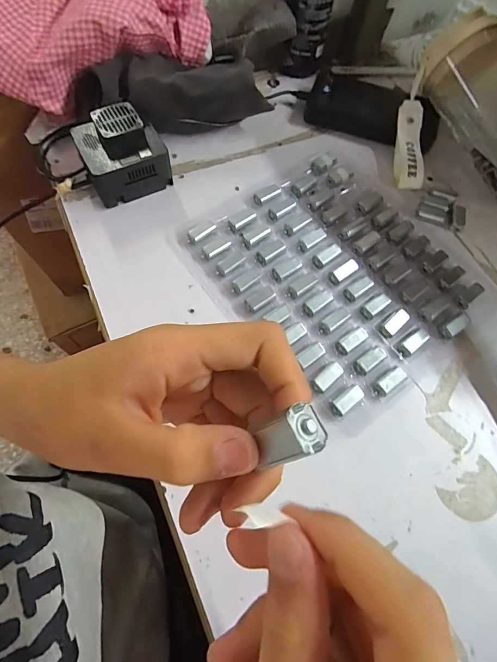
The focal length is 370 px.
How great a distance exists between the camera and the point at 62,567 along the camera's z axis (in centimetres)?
23.2

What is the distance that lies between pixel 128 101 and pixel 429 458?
438 millimetres

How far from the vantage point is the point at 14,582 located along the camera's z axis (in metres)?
0.192

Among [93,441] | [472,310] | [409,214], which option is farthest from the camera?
[409,214]

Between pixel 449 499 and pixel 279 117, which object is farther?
pixel 279 117

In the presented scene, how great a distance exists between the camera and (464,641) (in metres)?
0.258

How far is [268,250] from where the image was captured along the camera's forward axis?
0.367 metres

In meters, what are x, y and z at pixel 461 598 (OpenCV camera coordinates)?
(0.153, 0.193, 0.267)

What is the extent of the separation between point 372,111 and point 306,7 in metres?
0.137

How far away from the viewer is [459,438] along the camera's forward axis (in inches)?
12.44

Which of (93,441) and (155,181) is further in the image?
(155,181)

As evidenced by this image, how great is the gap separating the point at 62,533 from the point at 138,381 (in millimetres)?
187

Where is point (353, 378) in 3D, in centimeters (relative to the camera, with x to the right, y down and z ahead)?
(9.1, 4.1, 32.3)

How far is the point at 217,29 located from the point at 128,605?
0.626 m

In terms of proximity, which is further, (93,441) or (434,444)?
(434,444)

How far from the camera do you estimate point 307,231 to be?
0.378 m

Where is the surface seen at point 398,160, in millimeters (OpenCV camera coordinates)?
(171, -194, 422)

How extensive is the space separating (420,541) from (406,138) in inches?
15.90

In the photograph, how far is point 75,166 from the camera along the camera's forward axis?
1.317ft

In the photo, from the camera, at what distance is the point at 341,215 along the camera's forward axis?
392mm

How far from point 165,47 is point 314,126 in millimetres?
189

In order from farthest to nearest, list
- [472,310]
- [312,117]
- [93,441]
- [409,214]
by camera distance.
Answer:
[312,117] → [409,214] → [472,310] → [93,441]

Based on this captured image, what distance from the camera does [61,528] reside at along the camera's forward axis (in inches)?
9.75
